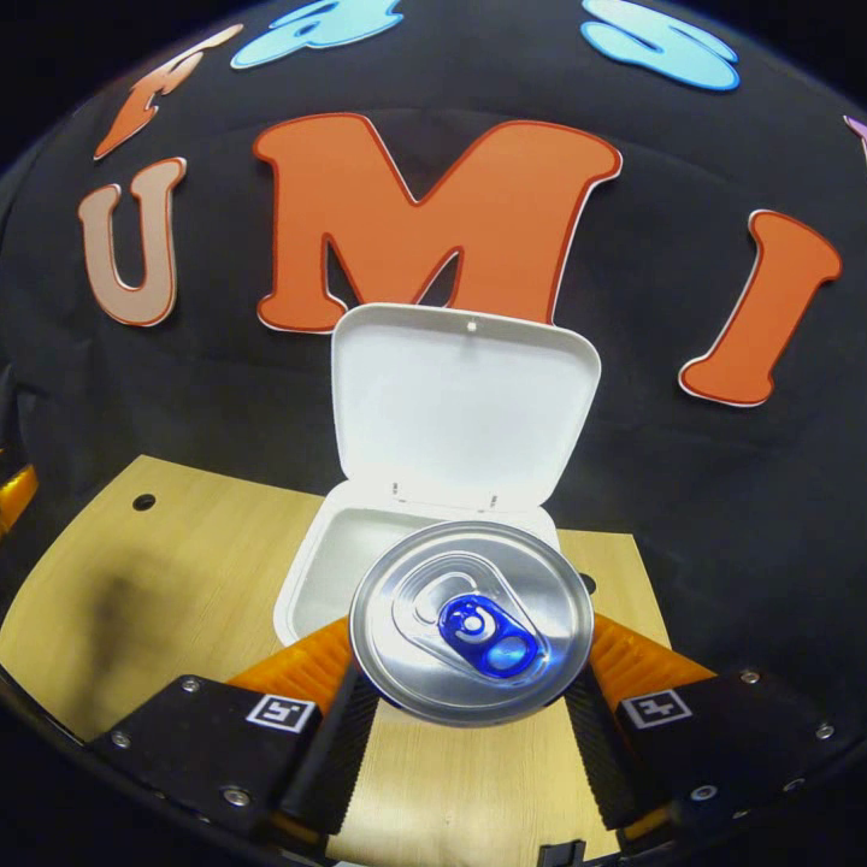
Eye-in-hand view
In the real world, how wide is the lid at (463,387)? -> The width across the lid at (463,387) works out to 0.190 meters.
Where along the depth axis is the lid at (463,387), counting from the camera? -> The estimated depth of the lid at (463,387) from the camera is 0.273 meters.
